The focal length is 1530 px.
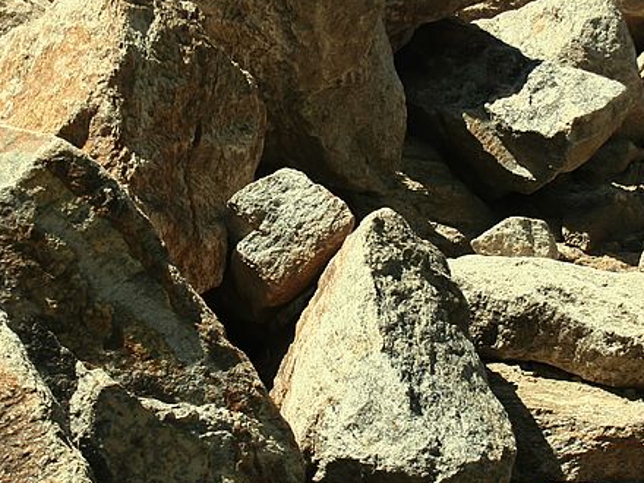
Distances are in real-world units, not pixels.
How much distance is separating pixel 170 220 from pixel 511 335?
3.26 ft

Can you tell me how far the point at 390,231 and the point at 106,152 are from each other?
79cm

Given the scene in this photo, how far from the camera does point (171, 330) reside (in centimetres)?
333

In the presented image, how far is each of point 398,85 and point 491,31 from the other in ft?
3.51

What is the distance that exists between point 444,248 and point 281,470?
2313 millimetres

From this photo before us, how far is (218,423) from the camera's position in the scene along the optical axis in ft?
10.4

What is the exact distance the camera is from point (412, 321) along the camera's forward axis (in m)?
3.69

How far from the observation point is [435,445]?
3423 mm

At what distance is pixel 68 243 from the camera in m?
3.22

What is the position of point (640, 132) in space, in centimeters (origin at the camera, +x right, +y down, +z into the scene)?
(147, -51, 703)

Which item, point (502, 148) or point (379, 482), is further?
point (502, 148)

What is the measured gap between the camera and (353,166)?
5483 mm

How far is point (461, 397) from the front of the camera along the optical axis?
11.8ft

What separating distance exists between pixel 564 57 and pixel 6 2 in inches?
89.5

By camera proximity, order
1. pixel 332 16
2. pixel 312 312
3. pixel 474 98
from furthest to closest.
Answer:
pixel 474 98 > pixel 332 16 > pixel 312 312

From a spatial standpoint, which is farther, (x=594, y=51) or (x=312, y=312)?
(x=594, y=51)

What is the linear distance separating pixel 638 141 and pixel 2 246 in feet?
14.6

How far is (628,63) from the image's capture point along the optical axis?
6.60 metres

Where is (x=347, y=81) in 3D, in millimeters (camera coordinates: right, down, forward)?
(91, -563, 5409)

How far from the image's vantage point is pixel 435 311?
3.75 metres

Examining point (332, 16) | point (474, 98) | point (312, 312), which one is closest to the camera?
point (312, 312)

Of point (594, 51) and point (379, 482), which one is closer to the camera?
point (379, 482)

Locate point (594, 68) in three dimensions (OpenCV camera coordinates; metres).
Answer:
(1.15, -0.73, 6.44)
